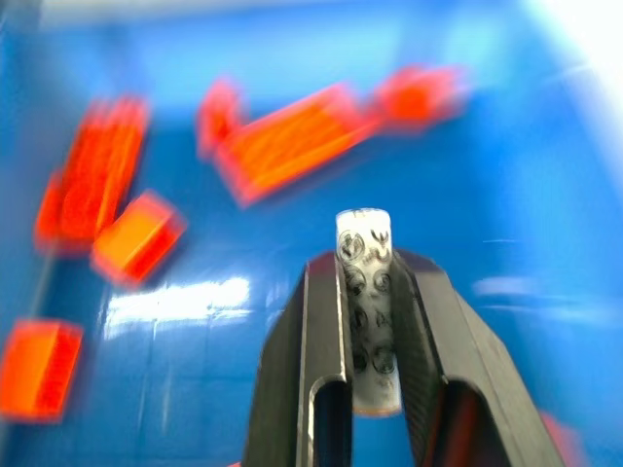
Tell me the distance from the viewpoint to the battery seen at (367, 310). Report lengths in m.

Roughly 0.088 m

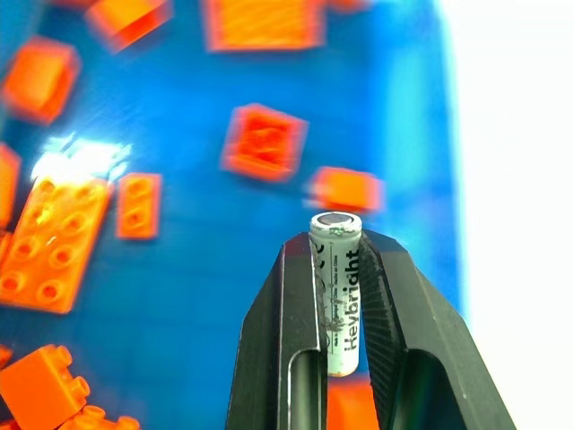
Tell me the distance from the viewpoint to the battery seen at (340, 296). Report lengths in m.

Roughly 0.100 m

